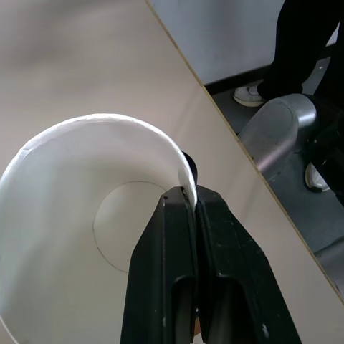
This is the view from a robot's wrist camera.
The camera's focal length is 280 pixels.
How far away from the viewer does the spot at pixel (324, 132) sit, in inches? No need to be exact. 16 inches
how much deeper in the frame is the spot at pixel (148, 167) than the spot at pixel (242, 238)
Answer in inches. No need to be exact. 2 inches
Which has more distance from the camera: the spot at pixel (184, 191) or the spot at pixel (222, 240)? the spot at pixel (184, 191)
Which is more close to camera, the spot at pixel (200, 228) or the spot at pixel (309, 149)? the spot at pixel (200, 228)
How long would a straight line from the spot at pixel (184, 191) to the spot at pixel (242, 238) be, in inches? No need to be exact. 1 inch
